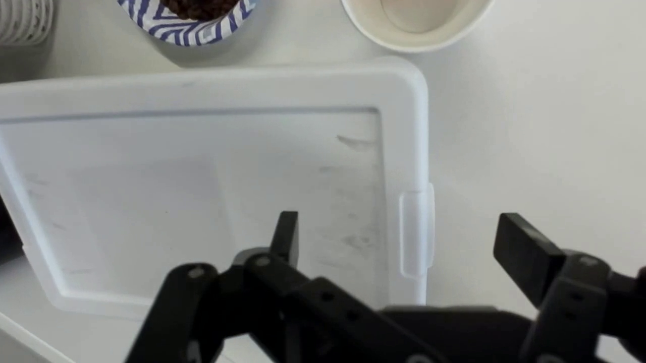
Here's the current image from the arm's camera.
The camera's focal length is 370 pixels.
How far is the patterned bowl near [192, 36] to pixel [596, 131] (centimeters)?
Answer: ~34.2 cm
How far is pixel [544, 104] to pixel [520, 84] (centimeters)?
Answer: ~2.5 cm
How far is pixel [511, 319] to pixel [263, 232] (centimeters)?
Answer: ~18.9 cm
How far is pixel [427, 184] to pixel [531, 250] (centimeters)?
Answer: ~8.4 cm
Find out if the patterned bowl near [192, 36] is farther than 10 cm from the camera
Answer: Yes
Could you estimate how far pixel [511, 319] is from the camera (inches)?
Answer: ~3.6 in
